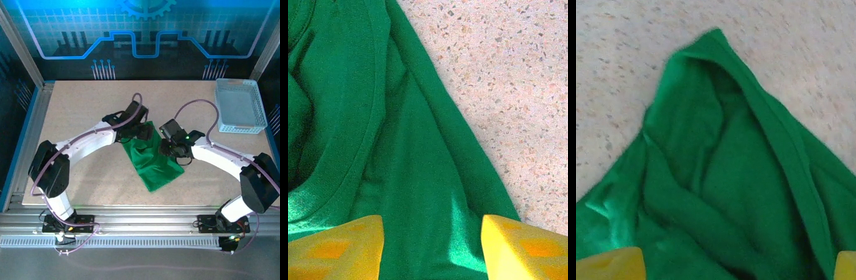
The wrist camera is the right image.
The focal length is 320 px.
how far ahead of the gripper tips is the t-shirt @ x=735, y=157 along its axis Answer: ~104 millimeters
